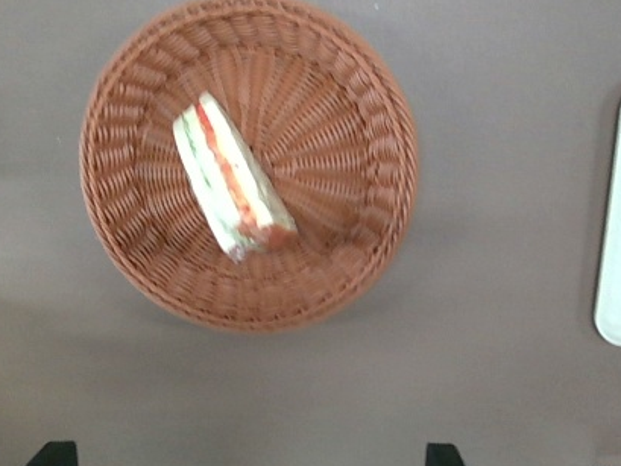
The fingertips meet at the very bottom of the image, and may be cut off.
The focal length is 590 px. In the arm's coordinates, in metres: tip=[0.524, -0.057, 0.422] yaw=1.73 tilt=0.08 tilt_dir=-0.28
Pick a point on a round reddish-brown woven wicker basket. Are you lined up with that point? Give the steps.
Round reddish-brown woven wicker basket: at (334, 257)
Going straight down, the gripper lands at: (298, 217)
Offset right in the picture ≈ 0.034 m
Offset up in the picture ≈ -0.038 m
Picture right, in the arm's axes = (cos(yaw), sin(yaw)) = (cos(1.73), sin(1.73)) = (-0.159, 0.987)
Picture up, in the arm's axes = (-sin(yaw), cos(yaw)) = (-0.987, -0.159)
Move = offset right * picture right + offset up * picture up = 0.034 * (-0.159, 0.987) + (-0.038) * (-0.987, -0.159) = (0.032, 0.040) m
New position = tip + move = (0.524, -0.057) + (0.032, 0.040) = (0.556, -0.017) m
Distance to move = sqrt(0.032^2 + 0.040^2) = 0.051 m
Lined up (within 0.02 m)? 0.051 >= 0.02, so no
